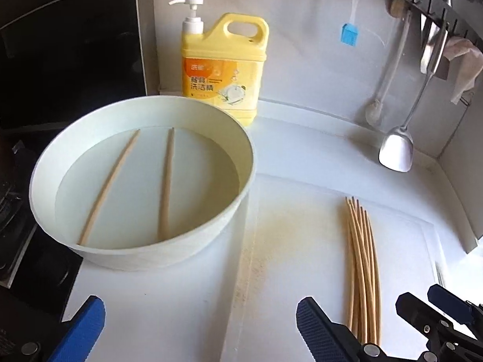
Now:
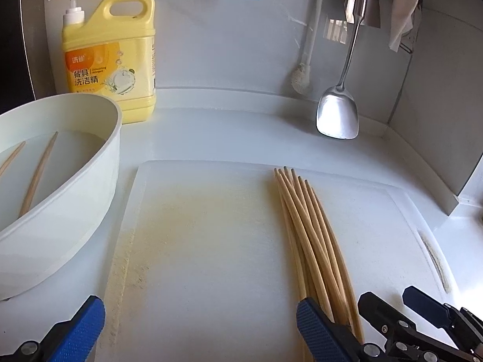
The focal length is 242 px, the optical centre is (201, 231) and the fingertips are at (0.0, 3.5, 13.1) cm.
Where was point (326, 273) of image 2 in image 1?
[367, 281]
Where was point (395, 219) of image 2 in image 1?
[421, 250]
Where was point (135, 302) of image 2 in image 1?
[257, 281]
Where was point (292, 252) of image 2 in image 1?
[350, 264]
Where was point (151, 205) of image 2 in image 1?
[265, 214]
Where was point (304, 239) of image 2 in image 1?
[358, 256]
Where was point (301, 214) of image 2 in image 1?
[358, 237]
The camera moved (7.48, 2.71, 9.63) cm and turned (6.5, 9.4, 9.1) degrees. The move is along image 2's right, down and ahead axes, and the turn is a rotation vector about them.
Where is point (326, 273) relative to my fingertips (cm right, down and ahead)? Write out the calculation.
Match in image 1: (367, 281)
Lens distortion: too large to triangulate
Depth: about 16.3 cm
Right of the camera: about 9.4 cm
Down from the camera: about 3.2 cm
Offset = (right, down, depth) - fingertips = (9.4, 3.2, 16.3) - (0.0, 3.5, 13.1) = (9.4, -0.3, 3.2) cm
Between the fingers? no
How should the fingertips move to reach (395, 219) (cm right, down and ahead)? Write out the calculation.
Match in image 1: (421, 250)
Lens distortion: too large to triangulate
Depth: about 22.8 cm
Right of the camera: about 24.0 cm
Down from the camera: about -1.4 cm
Offset = (right, down, depth) - fingertips = (24.0, -1.4, 22.8) - (0.0, 3.5, 13.1) = (24.0, -4.9, 9.7) cm
Between the fingers? no
